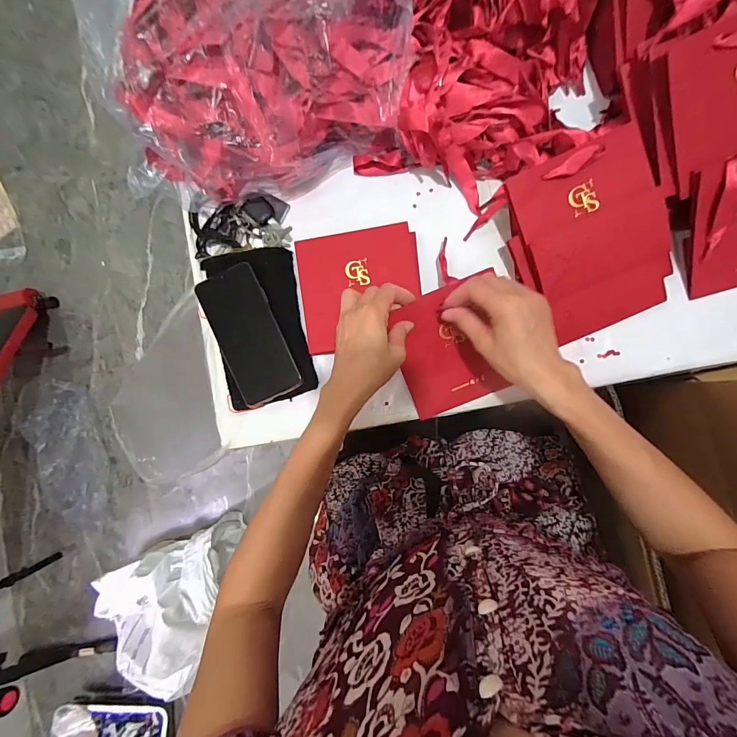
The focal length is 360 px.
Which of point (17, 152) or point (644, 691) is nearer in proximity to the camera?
point (644, 691)

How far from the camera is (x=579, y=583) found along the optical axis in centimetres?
23.2

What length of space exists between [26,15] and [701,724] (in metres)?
2.48

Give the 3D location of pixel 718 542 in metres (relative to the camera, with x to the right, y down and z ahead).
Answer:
(0.295, 0.147, 0.306)

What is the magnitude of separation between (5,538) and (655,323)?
2.09 metres

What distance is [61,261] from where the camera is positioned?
4.512 feet

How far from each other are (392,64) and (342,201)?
149mm

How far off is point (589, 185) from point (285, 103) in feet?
1.13

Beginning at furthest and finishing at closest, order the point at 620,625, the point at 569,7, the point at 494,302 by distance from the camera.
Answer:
1. the point at 569,7
2. the point at 494,302
3. the point at 620,625

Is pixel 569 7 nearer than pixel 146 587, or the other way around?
pixel 569 7

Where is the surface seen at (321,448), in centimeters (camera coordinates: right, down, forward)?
(-4.4, 7.3, 33.3)

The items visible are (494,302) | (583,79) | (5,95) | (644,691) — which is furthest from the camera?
(5,95)

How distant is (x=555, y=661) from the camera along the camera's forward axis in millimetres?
193

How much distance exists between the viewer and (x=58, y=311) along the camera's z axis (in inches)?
53.04

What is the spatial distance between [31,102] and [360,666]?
1.99m

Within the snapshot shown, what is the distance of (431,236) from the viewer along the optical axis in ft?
1.50

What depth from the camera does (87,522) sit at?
138.2 centimetres

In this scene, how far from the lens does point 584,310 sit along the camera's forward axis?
0.42 meters

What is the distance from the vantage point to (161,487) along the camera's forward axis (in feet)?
4.39

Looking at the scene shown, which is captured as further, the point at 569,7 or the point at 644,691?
the point at 569,7

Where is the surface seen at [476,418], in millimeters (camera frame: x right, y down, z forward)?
(190, 88, 638)

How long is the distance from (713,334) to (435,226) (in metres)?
0.34

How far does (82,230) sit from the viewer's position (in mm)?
1357
